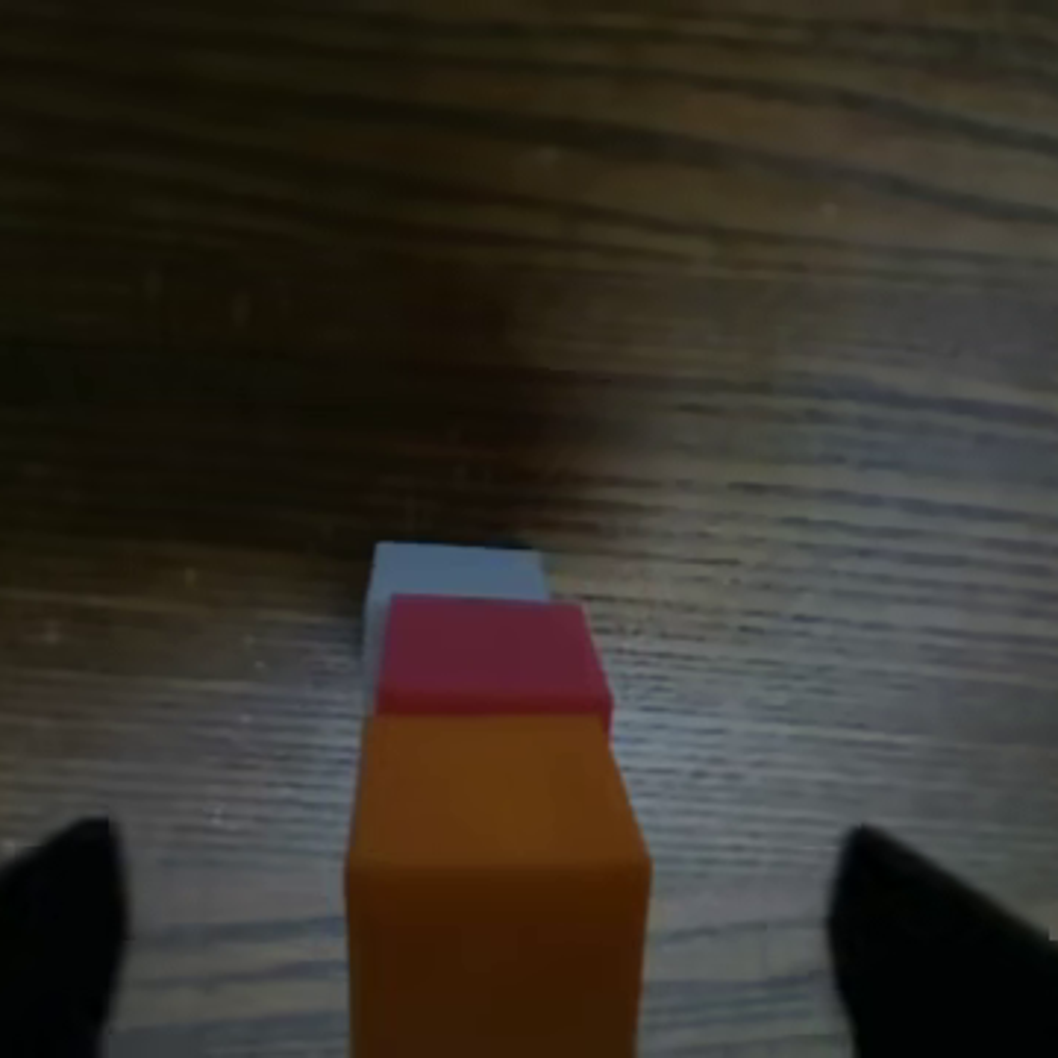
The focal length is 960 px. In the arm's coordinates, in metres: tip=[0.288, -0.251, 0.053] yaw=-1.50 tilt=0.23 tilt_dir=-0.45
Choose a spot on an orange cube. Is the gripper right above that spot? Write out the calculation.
Orange cube: pixel (495, 841)
Spot straight below the gripper: (466, 883)
Error right in the picture ≈ 0.002 m
Error up in the picture ≈ 0.012 m
Picture right, in the arm's axes = (cos(yaw), sin(yaw)) = (cos(-1.50), sin(-1.50)) = (0.071, -0.997)
Picture up, in the arm's axes = (-sin(yaw), cos(yaw)) = (0.997, 0.071)
Move = error right × picture right + error up × picture up = 0.002 × (0.071, -0.997) + 0.012 × (0.997, 0.071) = (0.012, -0.001) m
Target = tip + move = (0.288, -0.251) + (0.012, -0.001) = (0.300, -0.252) m
Distance to move = √(0.012² + (-0.001)²) = 0.012 m
Lined up (within 0.02 m)? 0.012 < 0.02, so yes
